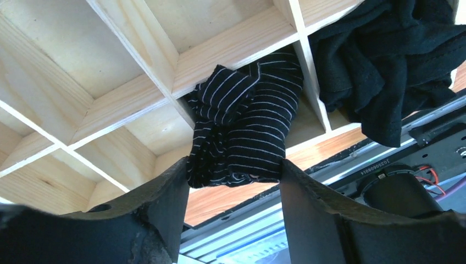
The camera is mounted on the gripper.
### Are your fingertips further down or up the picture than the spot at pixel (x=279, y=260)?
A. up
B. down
A

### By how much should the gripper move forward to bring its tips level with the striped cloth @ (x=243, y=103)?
1.4 centimeters

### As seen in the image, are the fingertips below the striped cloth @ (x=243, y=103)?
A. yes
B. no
A

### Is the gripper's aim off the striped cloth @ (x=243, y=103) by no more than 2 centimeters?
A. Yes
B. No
B

